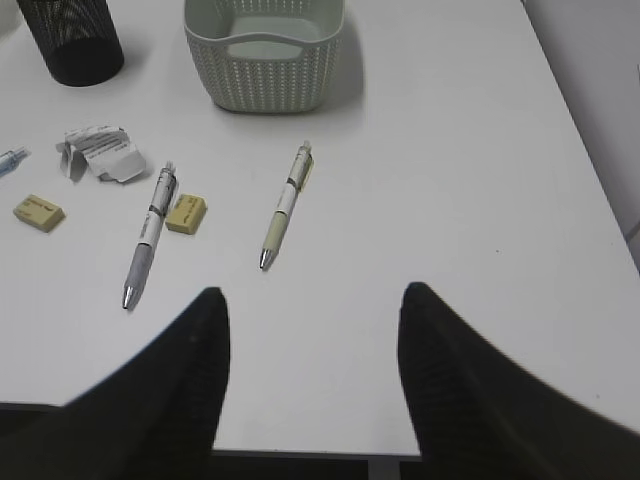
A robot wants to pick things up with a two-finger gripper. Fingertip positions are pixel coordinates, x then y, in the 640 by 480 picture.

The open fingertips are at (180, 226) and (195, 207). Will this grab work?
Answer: No

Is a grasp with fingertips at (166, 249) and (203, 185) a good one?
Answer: Yes

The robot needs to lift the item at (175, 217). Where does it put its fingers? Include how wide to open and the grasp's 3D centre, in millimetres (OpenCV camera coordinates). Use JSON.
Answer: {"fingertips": [[163, 209], [211, 223]], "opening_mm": 44, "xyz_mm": [-113, -4, 412]}

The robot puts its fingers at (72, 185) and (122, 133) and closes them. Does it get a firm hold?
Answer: Yes

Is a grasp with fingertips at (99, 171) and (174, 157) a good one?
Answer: No

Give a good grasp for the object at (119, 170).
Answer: [[124, 191], [150, 138]]

